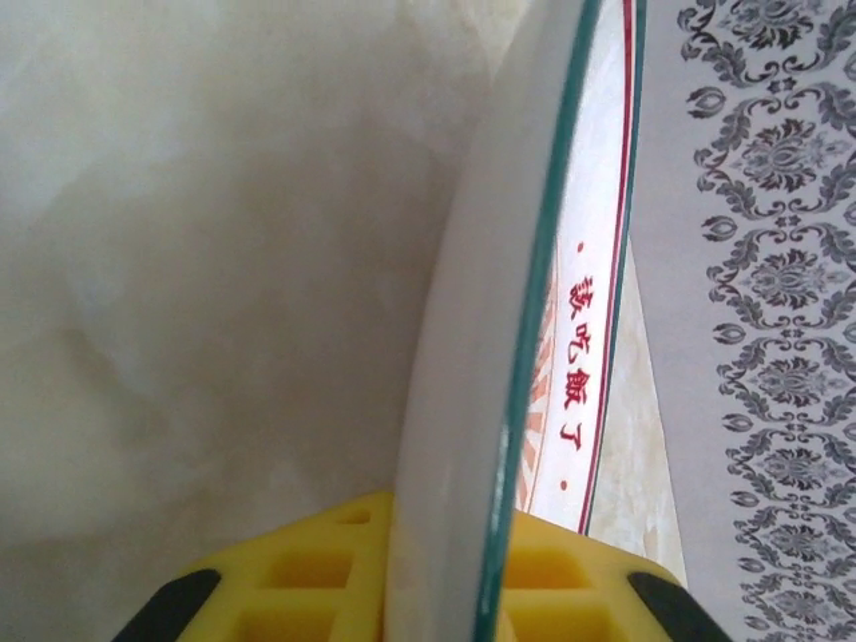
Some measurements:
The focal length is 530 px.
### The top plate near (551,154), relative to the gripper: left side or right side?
My answer: right.

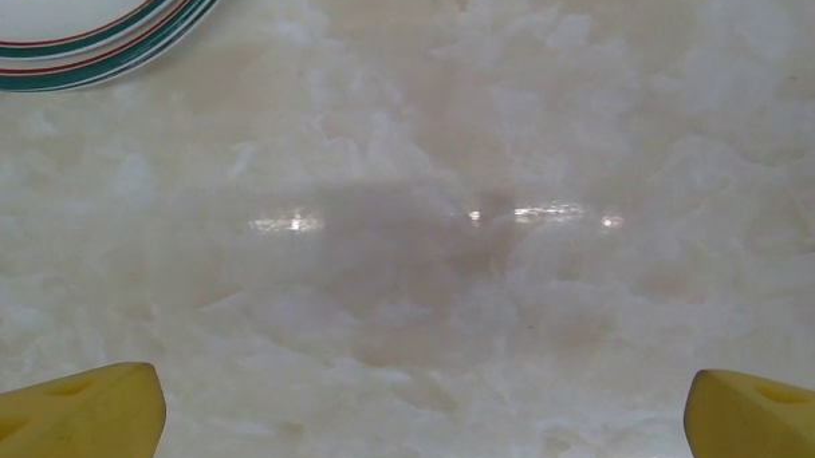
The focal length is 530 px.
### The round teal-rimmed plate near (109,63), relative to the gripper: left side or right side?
My answer: left.

